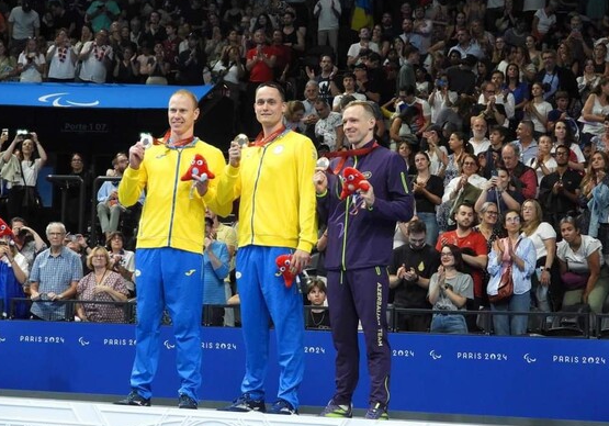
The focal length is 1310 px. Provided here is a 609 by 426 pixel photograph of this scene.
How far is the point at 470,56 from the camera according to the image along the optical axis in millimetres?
17004

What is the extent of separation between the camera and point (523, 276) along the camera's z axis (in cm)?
1150

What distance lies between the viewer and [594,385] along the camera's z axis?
424 inches

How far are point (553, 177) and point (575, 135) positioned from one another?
1.28 meters

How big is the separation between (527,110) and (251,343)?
839 cm

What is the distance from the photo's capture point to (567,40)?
17.1 m

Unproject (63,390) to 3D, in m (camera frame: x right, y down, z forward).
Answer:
(-2.31, 1.69, 12.47)

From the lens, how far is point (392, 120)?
15.9 metres

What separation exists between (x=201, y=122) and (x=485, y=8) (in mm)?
4427

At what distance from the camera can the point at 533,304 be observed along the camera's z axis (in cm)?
1184

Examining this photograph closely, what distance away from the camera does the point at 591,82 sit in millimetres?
16046

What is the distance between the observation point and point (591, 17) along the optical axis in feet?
61.8

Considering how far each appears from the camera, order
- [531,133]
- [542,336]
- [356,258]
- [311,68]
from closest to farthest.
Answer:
[356,258] < [542,336] < [531,133] < [311,68]

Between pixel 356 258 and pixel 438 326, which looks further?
pixel 438 326

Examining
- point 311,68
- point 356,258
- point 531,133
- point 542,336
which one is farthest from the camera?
point 311,68

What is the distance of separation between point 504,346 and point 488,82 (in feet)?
17.8

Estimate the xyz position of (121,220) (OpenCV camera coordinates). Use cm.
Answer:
(-207, 8, 1476)

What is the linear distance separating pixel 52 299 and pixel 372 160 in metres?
5.88

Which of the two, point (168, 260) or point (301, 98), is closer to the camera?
point (168, 260)

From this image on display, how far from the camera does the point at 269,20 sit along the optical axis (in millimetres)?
19406

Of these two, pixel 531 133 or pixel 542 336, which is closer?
pixel 542 336

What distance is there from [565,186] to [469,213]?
170 centimetres

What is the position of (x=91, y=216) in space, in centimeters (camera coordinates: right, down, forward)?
(-245, 4, 1506)
